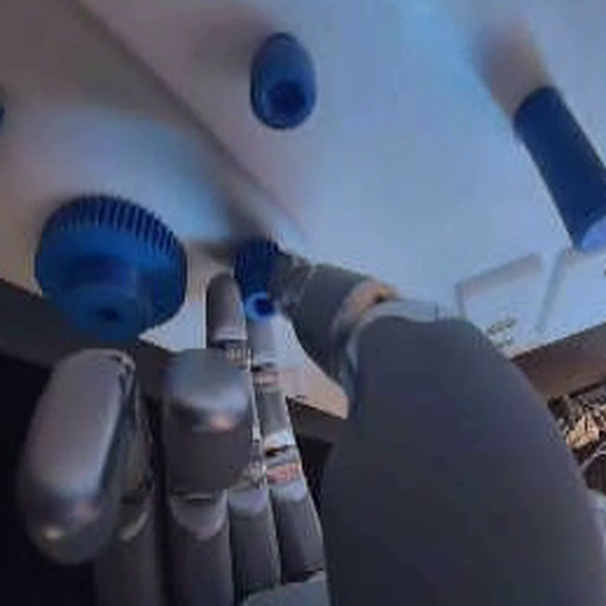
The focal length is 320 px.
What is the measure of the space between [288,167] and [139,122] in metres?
0.045

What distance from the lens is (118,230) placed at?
0.097m

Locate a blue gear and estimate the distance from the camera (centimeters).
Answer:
(108, 263), 10.1 centimeters

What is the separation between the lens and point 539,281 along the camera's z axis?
0.160 m

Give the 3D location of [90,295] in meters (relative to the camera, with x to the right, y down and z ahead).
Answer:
(-0.075, -0.005, 0.099)

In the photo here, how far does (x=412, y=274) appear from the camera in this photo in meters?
0.156

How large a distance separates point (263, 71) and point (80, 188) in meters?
0.074

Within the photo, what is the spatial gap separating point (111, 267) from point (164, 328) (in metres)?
0.071

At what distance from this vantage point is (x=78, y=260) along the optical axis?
0.099 meters

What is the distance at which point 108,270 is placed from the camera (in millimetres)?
100

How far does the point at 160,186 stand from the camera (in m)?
0.101

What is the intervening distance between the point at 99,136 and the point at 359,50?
0.242 ft

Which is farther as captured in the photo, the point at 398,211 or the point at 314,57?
the point at 398,211

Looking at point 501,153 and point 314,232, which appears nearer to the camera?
point 501,153

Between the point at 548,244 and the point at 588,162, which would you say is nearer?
the point at 588,162

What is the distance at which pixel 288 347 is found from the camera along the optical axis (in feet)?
0.662

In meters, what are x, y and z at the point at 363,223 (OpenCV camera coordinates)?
(0.023, -0.025, 0.119)

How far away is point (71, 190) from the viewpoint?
0.092m
